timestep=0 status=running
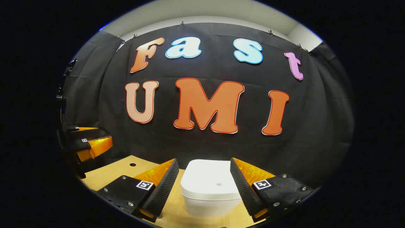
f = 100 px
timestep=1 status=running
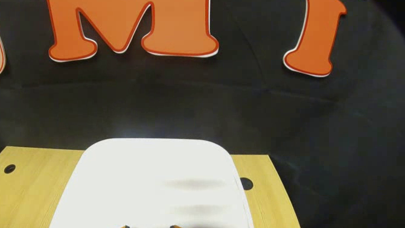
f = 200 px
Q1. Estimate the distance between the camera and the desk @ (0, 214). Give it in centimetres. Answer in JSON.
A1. {"result_cm": 23.1}

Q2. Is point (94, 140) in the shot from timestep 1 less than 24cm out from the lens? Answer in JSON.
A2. {"result": false}

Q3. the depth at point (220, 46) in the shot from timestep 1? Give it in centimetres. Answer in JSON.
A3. {"result_cm": 35.1}

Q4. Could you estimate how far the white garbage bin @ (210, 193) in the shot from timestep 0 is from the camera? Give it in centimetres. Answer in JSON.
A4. {"result_cm": 16.2}

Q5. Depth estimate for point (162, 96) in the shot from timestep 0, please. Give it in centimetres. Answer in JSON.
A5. {"result_cm": 51.6}

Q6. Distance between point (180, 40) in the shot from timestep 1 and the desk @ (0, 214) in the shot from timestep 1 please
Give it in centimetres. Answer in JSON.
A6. {"result_cm": 68.6}

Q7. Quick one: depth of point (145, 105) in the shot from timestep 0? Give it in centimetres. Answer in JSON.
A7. {"result_cm": 53.3}

